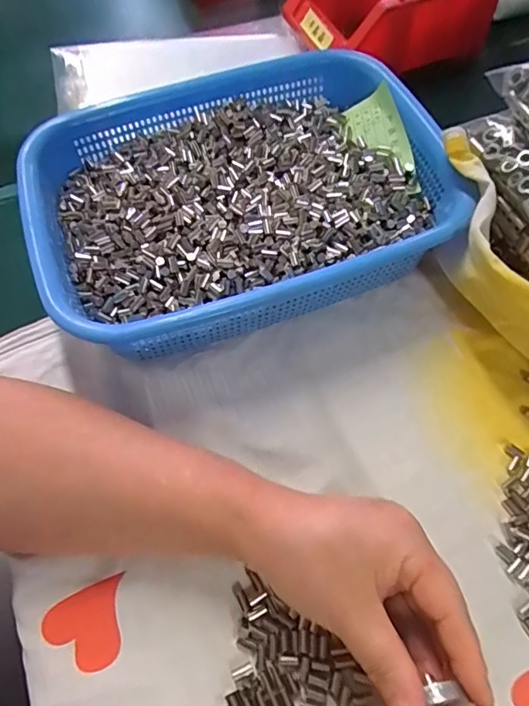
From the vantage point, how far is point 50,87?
49.7 cm

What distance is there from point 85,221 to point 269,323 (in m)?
0.149

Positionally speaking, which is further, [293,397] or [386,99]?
[386,99]

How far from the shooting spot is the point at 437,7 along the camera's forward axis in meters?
0.423

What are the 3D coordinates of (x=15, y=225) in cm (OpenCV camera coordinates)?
(-21.7, -11.1, 42.3)

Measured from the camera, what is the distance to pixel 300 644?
26.4 cm

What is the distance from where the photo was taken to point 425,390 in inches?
12.83

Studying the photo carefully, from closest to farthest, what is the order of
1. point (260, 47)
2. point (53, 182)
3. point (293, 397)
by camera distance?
point (293, 397)
point (53, 182)
point (260, 47)

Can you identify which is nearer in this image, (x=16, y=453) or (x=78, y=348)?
(x=16, y=453)

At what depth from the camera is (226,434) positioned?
316 mm

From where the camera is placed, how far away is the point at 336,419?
31.6 cm

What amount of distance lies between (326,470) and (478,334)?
147 millimetres

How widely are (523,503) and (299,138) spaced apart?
29.7cm

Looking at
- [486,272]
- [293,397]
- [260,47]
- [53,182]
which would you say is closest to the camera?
[486,272]

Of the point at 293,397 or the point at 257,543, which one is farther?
the point at 293,397

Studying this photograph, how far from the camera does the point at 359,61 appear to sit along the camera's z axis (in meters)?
0.377

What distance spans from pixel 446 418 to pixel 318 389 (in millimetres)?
83

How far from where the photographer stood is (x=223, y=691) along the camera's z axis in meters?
0.256

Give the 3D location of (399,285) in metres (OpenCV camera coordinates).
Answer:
(0.101, -0.051, 0.369)

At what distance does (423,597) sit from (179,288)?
0.722 feet

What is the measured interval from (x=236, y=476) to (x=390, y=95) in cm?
30.5

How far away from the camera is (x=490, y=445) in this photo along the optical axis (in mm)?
314

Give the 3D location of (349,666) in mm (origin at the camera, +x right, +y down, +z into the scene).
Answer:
(44, 164, 260)
